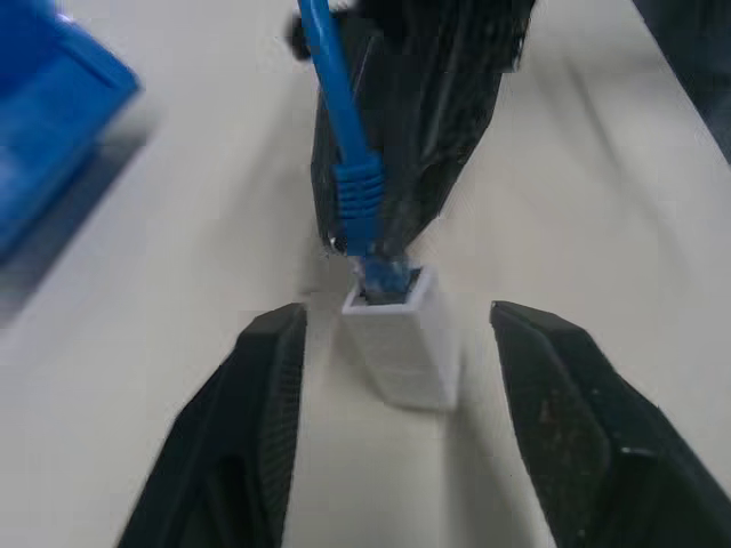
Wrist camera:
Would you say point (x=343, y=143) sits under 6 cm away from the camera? no
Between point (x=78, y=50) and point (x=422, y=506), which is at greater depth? point (x=78, y=50)
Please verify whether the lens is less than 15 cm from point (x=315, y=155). yes
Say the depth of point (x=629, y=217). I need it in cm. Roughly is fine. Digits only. 16
